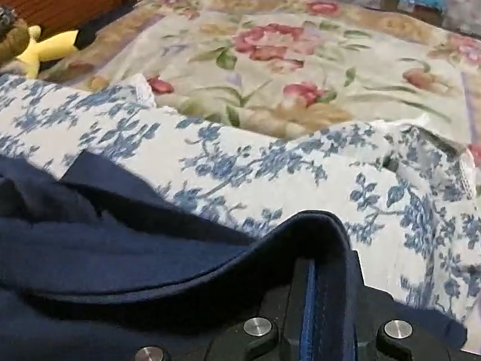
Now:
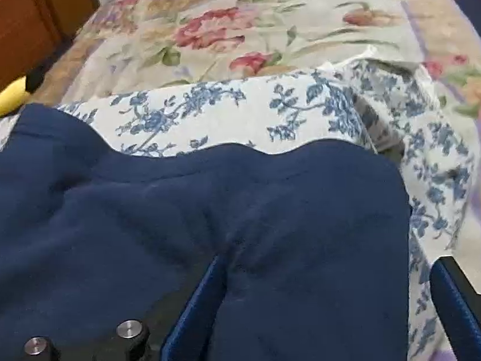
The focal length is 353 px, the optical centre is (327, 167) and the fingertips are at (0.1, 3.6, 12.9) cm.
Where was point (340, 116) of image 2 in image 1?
[416, 232]
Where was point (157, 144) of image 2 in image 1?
[225, 199]
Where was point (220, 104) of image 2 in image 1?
[298, 175]
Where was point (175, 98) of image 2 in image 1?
[250, 149]
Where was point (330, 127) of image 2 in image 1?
[406, 242]
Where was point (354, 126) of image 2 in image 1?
[427, 246]
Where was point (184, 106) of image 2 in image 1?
[260, 163]
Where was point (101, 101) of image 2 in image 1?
[165, 114]
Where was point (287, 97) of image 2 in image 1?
[369, 193]
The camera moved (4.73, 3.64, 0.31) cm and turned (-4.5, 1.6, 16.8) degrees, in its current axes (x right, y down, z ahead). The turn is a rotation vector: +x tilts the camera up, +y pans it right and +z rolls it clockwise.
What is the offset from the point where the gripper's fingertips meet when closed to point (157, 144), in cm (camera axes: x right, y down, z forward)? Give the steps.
Same point in image 1: (225, 199)
Lens distortion: too large to triangulate
Estimated depth: about 21.0 cm
Right of the camera: about -11.0 cm
Down from the camera: about -1.4 cm
From the fingertips = (right, down, depth) - fingertips = (-11.0, -1.4, 21.0) - (0.1, 3.6, 12.9) = (-11.1, -5.0, 8.1) cm
Between the fingers? no
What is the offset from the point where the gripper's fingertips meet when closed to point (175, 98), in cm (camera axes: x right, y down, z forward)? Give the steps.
Same point in image 1: (250, 149)
Lens distortion: too large to triangulate
Estimated depth: about 24.1 cm
Right of the camera: about -11.3 cm
Down from the camera: about -5.1 cm
From the fingertips = (right, down, depth) - fingertips = (-11.3, -5.1, 24.1) - (0.1, 3.6, 12.9) = (-11.4, -8.7, 11.2) cm
Between the fingers? no
